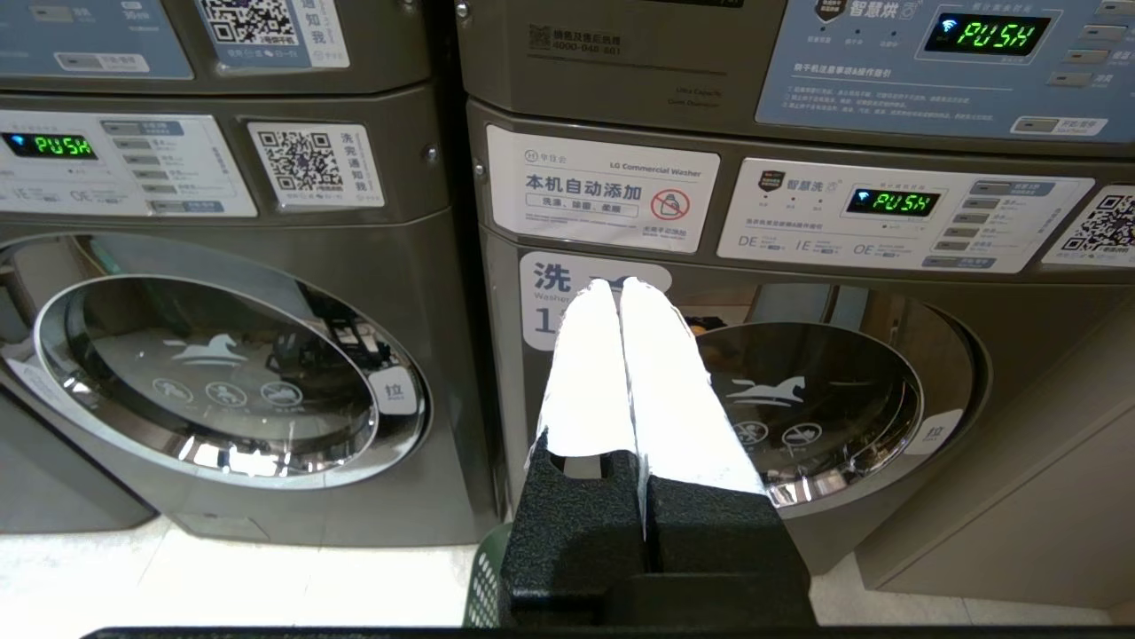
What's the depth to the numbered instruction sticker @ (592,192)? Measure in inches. 19.6
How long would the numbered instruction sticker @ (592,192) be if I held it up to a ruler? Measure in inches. 7.4
